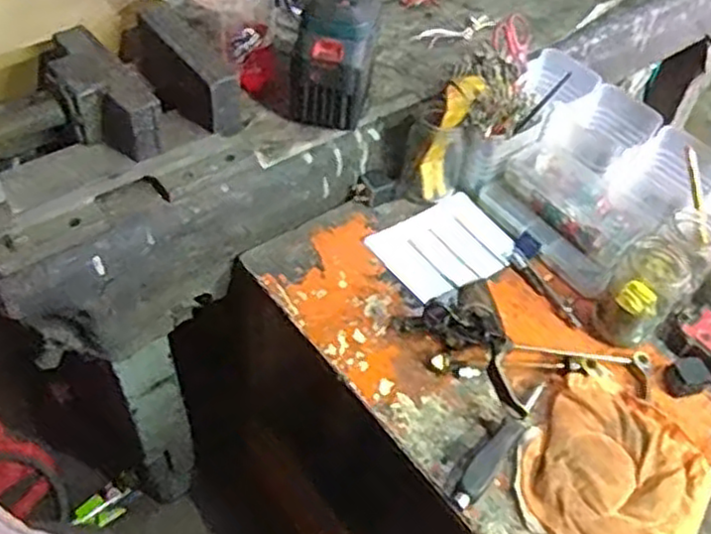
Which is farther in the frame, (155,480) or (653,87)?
(653,87)

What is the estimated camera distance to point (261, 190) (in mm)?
731

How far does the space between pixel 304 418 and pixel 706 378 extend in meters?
0.491

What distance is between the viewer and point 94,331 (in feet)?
2.246

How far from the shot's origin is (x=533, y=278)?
0.755m

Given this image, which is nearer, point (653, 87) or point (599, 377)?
point (599, 377)

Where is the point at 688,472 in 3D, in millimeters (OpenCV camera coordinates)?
(280, 173, 611)

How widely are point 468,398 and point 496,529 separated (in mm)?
117

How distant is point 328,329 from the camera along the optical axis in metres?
0.692

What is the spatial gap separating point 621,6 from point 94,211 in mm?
782

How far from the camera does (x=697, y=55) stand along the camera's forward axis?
4.036 ft

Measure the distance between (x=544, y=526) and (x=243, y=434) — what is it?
48.0cm

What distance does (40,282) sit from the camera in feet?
2.040

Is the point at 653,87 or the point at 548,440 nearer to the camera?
the point at 548,440

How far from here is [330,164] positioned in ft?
2.512

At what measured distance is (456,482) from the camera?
0.596 metres

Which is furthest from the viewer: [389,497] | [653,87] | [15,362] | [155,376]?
[653,87]

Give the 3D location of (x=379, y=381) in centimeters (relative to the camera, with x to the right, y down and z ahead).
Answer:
(2.2, 10.4, 66.0)

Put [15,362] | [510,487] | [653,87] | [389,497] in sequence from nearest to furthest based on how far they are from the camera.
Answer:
[510,487] < [389,497] < [15,362] < [653,87]

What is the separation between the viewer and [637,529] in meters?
0.583

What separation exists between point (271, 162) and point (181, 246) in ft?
0.406

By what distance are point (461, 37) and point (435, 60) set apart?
5.5cm

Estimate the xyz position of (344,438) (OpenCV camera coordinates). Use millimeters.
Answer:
(-14, 224, 958)
